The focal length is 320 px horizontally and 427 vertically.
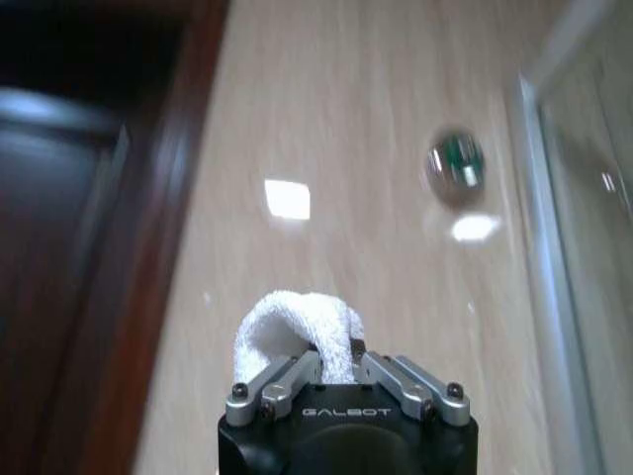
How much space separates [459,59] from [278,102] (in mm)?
341

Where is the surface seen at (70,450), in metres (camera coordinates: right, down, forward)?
(-0.347, 0.218, 0.448)

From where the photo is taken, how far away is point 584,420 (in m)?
0.39

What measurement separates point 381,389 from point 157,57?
658 mm

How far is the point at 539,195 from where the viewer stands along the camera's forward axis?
476 mm

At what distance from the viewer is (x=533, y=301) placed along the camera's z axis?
17.95 inches

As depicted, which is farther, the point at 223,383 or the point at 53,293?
the point at 53,293

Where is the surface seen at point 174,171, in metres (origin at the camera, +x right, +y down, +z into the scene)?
(-0.217, -0.082, 0.483)

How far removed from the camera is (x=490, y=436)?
0.40 m

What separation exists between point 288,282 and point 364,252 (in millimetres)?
115

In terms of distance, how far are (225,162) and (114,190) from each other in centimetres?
23.3

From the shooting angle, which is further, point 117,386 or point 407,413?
point 117,386

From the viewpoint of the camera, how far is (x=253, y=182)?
1.606ft

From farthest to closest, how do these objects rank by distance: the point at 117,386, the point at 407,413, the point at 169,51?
the point at 169,51 → the point at 117,386 → the point at 407,413

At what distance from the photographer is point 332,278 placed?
45.3 centimetres

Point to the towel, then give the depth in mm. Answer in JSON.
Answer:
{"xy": [295, 332], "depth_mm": 188}

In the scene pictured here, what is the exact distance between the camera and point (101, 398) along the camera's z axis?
382mm

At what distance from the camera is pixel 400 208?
0.49 meters
